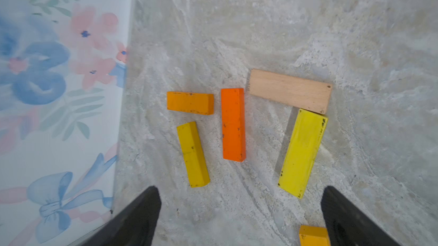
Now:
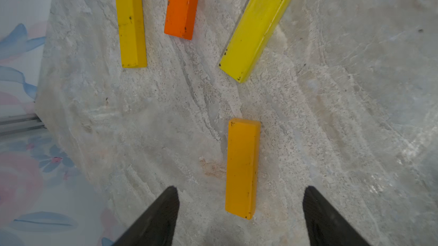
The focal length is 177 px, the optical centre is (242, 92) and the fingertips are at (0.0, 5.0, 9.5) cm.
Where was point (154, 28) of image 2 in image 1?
[211, 149]
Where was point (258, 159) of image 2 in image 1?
out of view
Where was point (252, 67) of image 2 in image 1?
[307, 183]
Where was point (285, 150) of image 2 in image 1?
out of view
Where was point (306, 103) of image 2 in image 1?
[367, 210]
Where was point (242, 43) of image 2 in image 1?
[295, 166]
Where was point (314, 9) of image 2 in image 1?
[349, 130]
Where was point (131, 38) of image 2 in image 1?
[194, 162]
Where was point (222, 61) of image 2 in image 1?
[280, 181]
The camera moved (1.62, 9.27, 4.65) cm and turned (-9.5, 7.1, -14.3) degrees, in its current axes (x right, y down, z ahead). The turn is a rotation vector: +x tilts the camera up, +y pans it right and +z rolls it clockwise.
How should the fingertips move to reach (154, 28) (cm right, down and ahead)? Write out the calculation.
Match in image 1: (211, 149)
Lens distortion: small, but non-square pixels can throw off triangulation
Depth ≈ 21.9 cm
Right of the camera ≈ -10.8 cm
Down from the camera ≈ -7.4 cm
Offset = (right, down, depth) − fingertips = (-10.8, -7.4, 21.9) − (0.0, 5.0, 9.5) = (-10.8, -12.4, 12.4) cm
Would closing now pinch that exact spot? no
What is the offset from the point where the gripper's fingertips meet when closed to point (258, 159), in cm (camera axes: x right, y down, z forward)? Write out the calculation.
Match in image 1: out of view, so can't triangulate
Depth ≈ 17.9 cm
Right of the camera ≈ 1.6 cm
Down from the camera ≈ 6.3 cm
Offset = (right, down, depth) − fingertips = (1.6, 6.3, 17.9) − (0.0, 5.0, 9.5) = (1.6, 1.3, 8.4) cm
Would closing now pinch that exact spot? no
